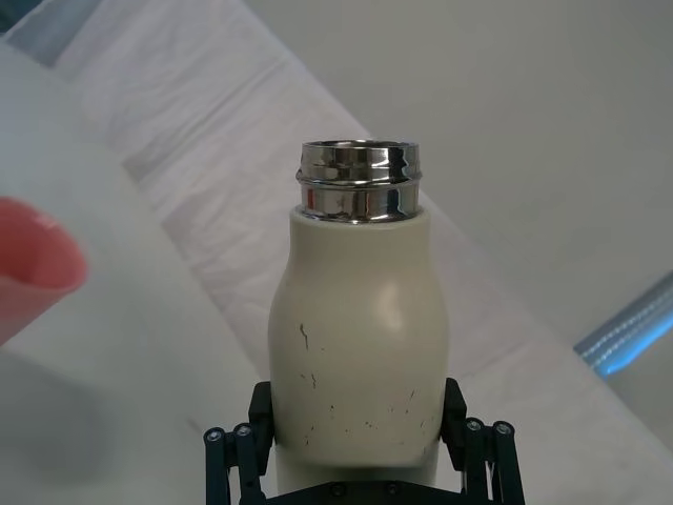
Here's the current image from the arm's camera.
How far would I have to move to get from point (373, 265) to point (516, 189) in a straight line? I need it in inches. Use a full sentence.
The real-world distance between point (373, 265) and point (516, 189) is approximately 28.4 inches.

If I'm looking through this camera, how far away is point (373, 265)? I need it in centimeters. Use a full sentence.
Along the camera's viewing axis, point (373, 265) is 12.8 centimeters out.

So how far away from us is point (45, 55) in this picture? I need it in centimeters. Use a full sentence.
Along the camera's viewing axis, point (45, 55) is 77.1 centimeters out.

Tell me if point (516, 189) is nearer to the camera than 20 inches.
Nope

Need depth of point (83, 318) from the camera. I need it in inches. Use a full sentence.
Relative to the camera, point (83, 318) sits at a depth of 12.8 inches.

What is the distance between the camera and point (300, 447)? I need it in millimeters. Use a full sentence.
Along the camera's viewing axis, point (300, 447) is 146 millimeters out.

